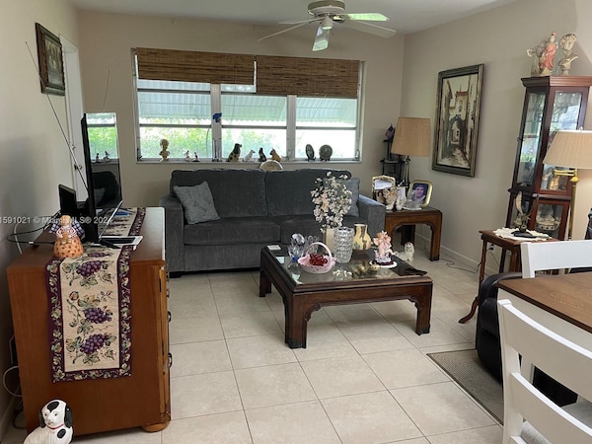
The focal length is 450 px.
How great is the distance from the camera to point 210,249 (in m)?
4.14

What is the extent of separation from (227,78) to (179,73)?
55 cm

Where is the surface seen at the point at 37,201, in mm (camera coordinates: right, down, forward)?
(-1597, -125, 2816)

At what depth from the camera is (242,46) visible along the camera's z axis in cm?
535

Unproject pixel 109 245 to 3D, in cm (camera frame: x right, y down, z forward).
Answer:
(-89, 11, 215)

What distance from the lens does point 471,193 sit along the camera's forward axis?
4.59 m

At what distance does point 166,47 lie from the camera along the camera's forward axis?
16.9 feet

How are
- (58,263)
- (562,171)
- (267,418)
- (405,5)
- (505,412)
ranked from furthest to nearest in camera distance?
(405,5) > (562,171) > (267,418) > (58,263) > (505,412)

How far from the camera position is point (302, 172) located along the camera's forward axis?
485cm

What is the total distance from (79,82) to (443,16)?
3.83m

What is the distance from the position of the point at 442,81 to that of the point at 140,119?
347 cm

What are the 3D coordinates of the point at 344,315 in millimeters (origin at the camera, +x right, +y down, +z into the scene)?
(371, 708, 3425)

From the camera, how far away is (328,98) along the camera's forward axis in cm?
585

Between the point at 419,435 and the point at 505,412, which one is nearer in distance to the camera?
the point at 505,412

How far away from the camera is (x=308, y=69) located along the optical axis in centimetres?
561

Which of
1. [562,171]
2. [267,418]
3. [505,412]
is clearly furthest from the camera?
[562,171]

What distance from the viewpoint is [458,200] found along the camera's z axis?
4817mm

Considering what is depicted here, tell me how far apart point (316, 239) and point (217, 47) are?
3076 mm

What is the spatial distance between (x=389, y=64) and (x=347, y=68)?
554 millimetres

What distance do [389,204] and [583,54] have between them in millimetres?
2151

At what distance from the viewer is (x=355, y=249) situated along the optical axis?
3.56 metres

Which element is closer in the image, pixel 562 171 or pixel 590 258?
pixel 590 258

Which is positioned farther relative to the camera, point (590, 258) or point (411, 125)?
point (411, 125)
